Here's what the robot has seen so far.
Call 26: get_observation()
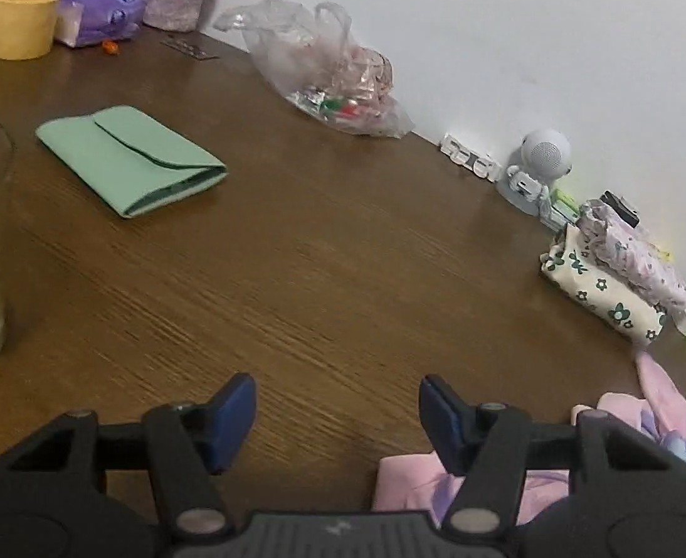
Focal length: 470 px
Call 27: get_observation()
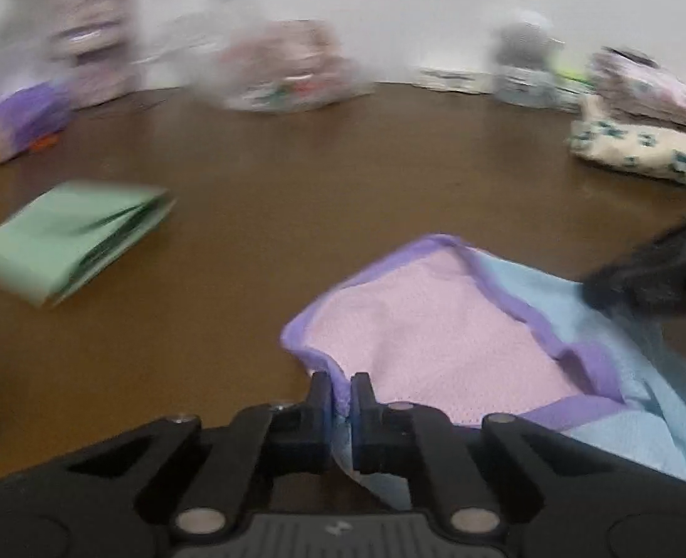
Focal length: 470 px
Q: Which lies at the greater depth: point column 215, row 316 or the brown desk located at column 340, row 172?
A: brown desk located at column 340, row 172
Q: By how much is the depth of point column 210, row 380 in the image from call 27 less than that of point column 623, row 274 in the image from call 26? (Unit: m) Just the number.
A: 0.267
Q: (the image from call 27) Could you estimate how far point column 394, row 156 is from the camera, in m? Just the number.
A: 0.385
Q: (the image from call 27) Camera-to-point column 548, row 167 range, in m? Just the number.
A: 0.377
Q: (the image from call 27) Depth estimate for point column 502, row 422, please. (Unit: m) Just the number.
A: 0.092
